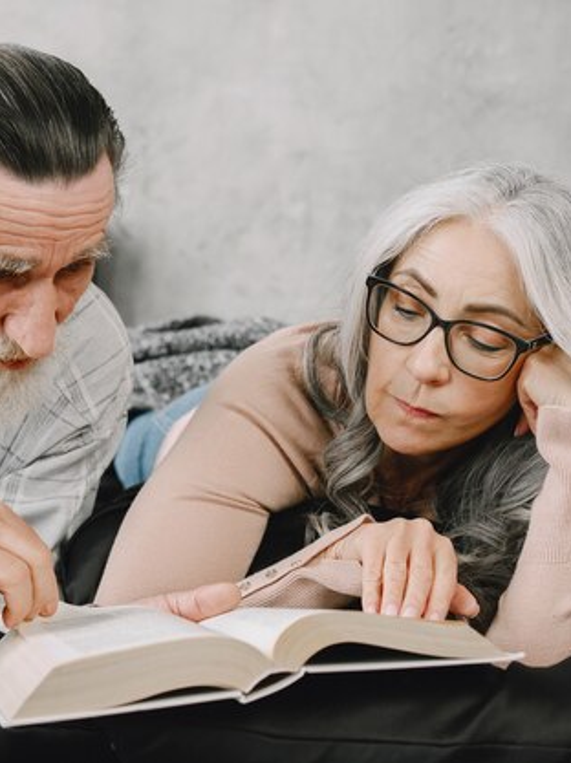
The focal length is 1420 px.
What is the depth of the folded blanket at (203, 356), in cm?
252.1
